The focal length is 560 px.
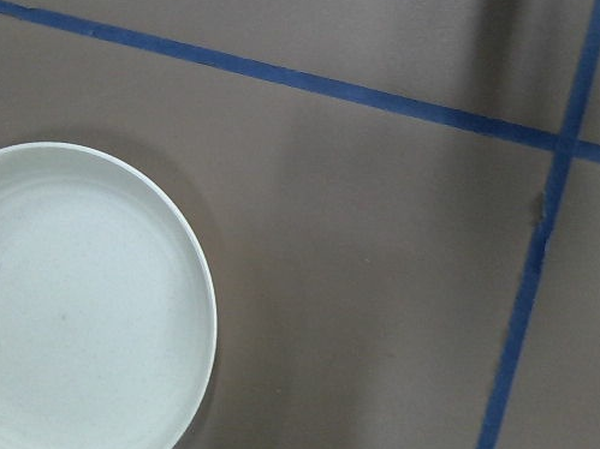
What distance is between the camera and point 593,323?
0.30 meters

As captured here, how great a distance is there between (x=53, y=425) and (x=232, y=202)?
17.4 cm

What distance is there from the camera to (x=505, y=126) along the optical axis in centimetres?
30.7

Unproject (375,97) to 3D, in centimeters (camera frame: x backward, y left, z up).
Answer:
(-31.8, -4.4, 7.4)

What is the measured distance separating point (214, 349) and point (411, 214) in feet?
0.44

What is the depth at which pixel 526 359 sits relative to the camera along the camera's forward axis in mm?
308

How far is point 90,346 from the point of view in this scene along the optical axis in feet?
1.13

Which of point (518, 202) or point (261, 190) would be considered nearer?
point (518, 202)

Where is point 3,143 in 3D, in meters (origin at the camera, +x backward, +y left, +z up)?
(-0.356, 0.187, 0.051)

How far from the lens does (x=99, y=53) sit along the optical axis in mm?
345

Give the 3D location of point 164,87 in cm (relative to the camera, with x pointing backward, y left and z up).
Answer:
(-33.9, 8.3, 8.4)

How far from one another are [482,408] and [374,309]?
0.08 meters

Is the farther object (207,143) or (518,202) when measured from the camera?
(207,143)

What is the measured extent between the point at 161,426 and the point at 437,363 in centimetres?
16.4

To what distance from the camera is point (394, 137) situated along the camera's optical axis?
12.49 inches

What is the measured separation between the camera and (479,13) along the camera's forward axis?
0.31 m

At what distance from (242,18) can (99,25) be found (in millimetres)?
90

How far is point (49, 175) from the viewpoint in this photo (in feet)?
1.12

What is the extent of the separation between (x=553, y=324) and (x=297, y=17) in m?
0.23

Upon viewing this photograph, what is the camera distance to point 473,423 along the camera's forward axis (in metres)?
0.31
